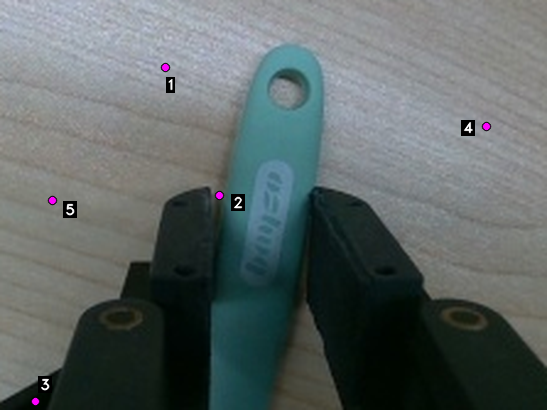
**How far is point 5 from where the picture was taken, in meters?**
About 0.106 m

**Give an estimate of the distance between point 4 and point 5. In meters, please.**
About 0.091 m

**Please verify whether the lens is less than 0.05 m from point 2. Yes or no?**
No

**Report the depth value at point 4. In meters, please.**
About 0.115 m

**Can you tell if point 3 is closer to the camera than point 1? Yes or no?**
Yes

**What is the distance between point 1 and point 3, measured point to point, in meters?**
About 0.068 m

